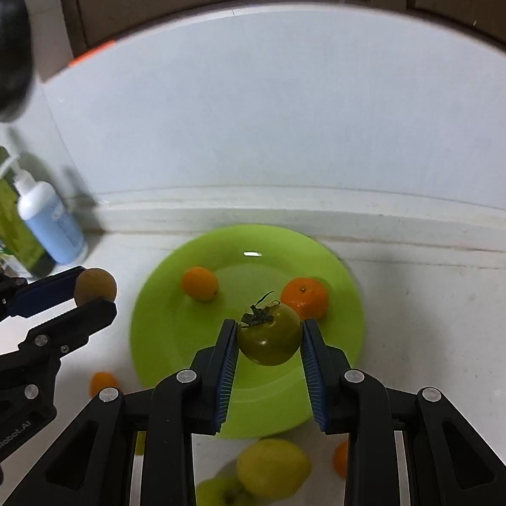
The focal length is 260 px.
### Against the green plate located at [252, 261] as a reference, what is the depth of the green tomato located at [269, 342] relative to the camera? Answer farther or closer.
closer

### Is the green tomato located at [269, 342] narrow enough to grasp if the fingers open to 1 cm?
no

### Up or down in the image: which way must the green plate located at [252, 261] move to reach the green tomato located at [269, 342]?
down

